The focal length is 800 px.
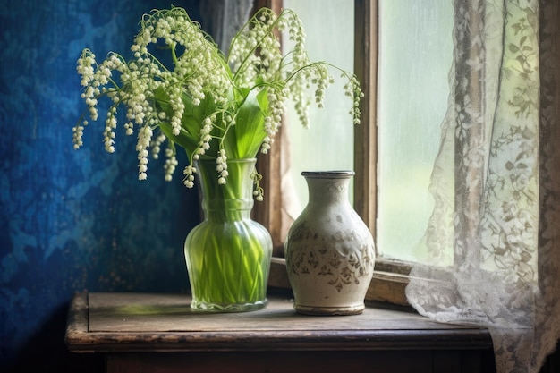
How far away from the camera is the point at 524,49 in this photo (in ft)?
4.68

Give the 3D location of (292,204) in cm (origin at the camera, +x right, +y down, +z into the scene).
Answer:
(3, 5, 225)

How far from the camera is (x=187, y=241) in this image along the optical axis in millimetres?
1897

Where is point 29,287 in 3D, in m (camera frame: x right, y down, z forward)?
(-0.69, 0.28, 2.23)

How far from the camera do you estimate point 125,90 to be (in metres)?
1.83

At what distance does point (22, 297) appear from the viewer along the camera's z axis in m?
2.22

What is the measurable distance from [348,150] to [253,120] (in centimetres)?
35

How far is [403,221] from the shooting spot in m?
1.96

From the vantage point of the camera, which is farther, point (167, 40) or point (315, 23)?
point (315, 23)

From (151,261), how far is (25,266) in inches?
13.7

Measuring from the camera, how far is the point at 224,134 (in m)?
1.72

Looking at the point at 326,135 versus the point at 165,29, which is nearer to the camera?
the point at 165,29

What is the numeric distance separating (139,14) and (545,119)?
131 centimetres

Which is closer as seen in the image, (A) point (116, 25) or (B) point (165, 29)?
(B) point (165, 29)

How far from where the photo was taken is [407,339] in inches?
61.7

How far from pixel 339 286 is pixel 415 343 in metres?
0.23

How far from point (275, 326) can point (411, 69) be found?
0.72 meters

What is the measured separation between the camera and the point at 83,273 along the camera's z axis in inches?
89.5

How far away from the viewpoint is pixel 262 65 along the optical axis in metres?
2.23

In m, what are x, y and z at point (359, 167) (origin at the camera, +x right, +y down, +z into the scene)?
(0.20, -0.05, 2.04)

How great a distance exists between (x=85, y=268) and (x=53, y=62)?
1.92 feet
